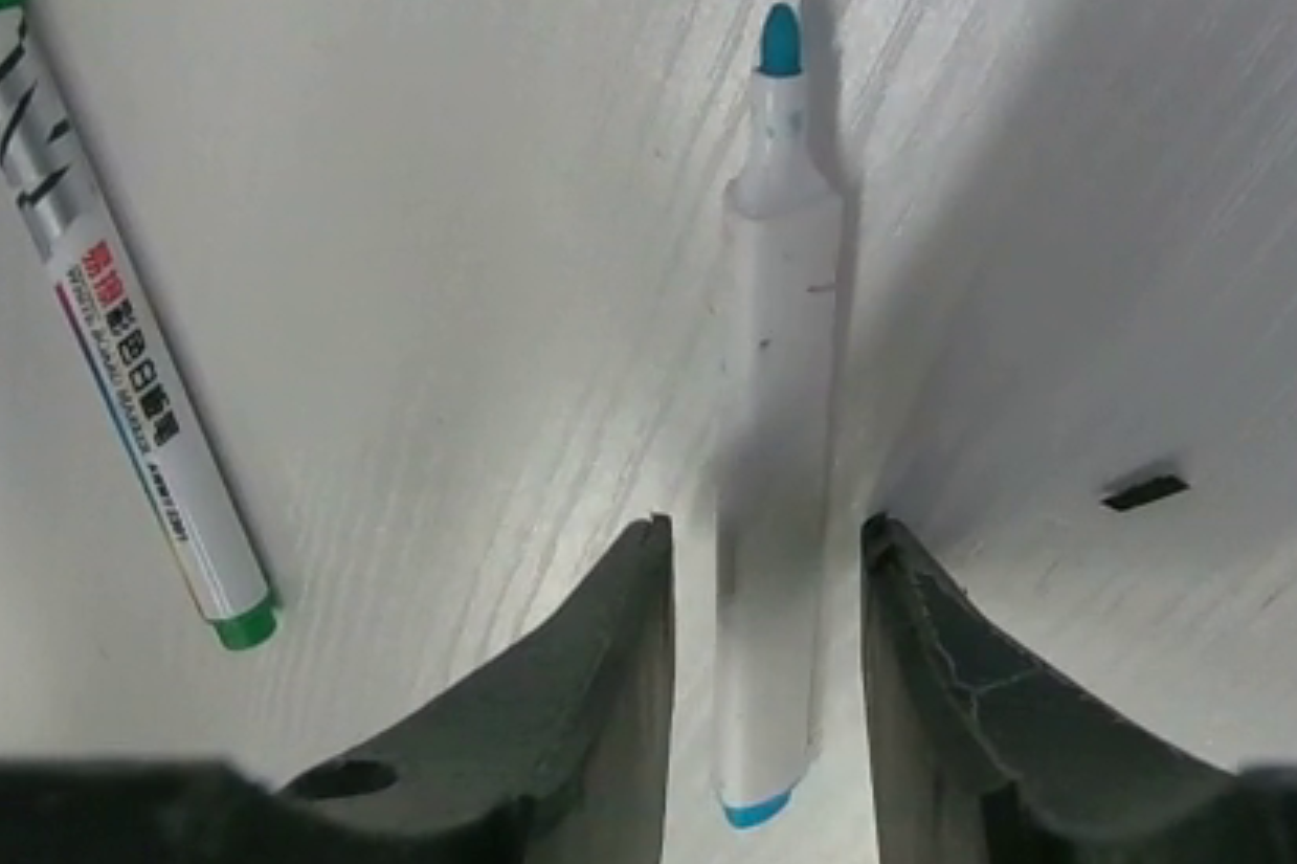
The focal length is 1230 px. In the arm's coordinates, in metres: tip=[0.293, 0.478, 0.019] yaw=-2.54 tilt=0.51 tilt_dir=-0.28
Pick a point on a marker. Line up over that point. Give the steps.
Marker: pixel (780, 205)
Where the gripper would land: (776, 524)
Error right in the picture ~ 0.001 m
Error up in the picture ~ 0.043 m
Picture right, in the arm's axes = (cos(yaw), sin(yaw)) = (cos(-2.54), sin(-2.54)) = (-0.824, -0.566)
Picture up, in the arm's axes = (-sin(yaw), cos(yaw)) = (0.566, -0.824)
Move = error right * picture right + error up * picture up = 0.001 * (-0.824, -0.566) + 0.043 * (0.566, -0.824) = (0.024, -0.036) m
Target = tip + move = (0.293, 0.478) + (0.024, -0.036) = (0.317, 0.442) m
Distance to move = sqrt(0.024**2 + (-0.036)**2) = 0.043 m
Lined up already (within 0.02 m)? 0.043 >= 0.02, so no
